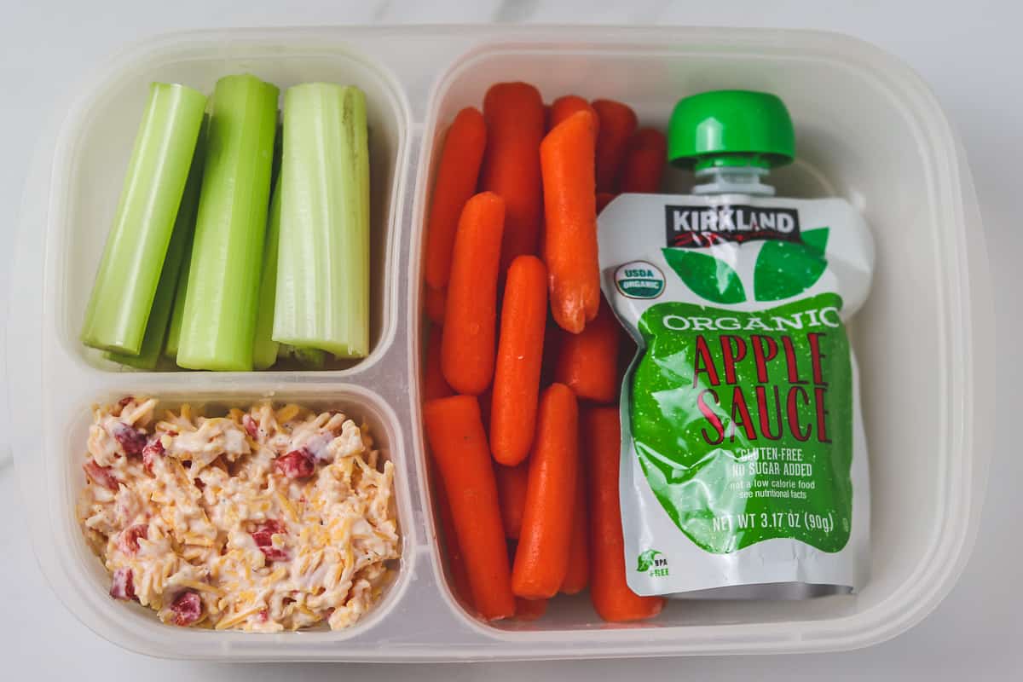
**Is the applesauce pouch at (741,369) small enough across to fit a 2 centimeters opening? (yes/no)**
No

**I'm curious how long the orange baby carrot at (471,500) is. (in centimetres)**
In the real world, the longest dimension of the orange baby carrot at (471,500) is about 5.8 centimeters.

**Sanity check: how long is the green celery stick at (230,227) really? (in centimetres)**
In real life, the green celery stick at (230,227) is about 7.5 centimeters long.

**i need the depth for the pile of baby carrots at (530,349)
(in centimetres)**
Seen from the camera, the pile of baby carrots at (530,349) lies at a depth of 32.9 centimeters.

